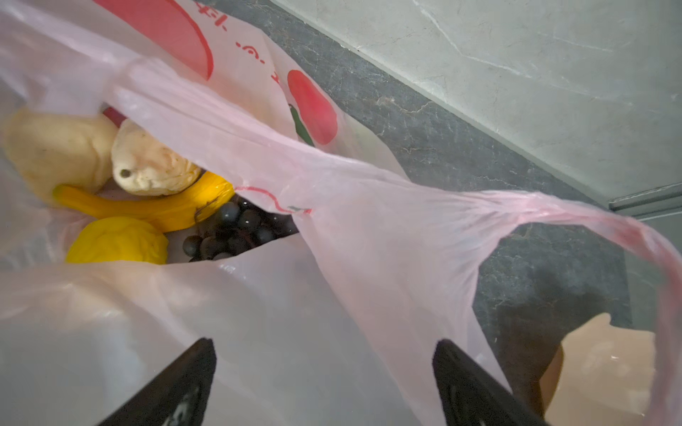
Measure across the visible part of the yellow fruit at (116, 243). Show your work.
Actual span ≈ 3.3 cm
Edges: (116, 260), (117, 216)
Span in the image = √((117 − 116)² + (260 − 216)²) = 44 px
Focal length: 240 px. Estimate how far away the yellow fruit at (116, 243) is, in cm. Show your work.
Depth = focal length × actual span / span in the image = 240 × 3.3 / 44 = 18.0 cm
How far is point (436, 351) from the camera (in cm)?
9.3
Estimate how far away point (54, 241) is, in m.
0.206
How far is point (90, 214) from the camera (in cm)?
19.5
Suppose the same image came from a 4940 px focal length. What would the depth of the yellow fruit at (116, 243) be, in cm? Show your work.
Depth = focal length × actual span / span in the image = 4940 × 3.3 / 44 = 370.5 cm
